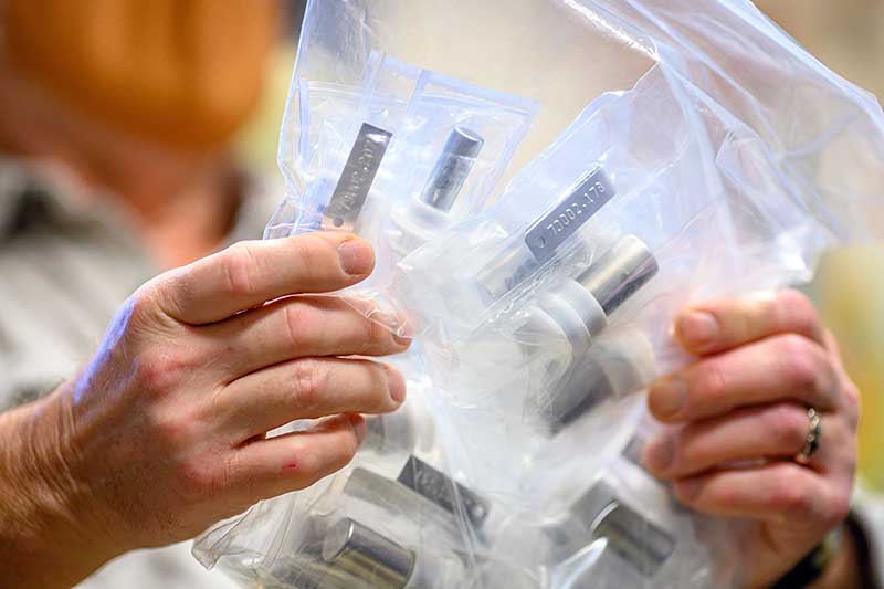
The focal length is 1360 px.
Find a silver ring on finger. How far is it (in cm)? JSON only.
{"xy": [811, 437], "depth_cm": 54.2}
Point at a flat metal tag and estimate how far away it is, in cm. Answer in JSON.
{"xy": [356, 178], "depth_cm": 44.2}
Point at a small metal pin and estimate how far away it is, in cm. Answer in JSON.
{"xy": [623, 528], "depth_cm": 51.7}
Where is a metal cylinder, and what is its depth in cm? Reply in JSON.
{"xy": [368, 555], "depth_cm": 46.1}
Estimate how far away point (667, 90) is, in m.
0.464
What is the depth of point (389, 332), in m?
0.449
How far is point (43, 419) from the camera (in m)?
0.478
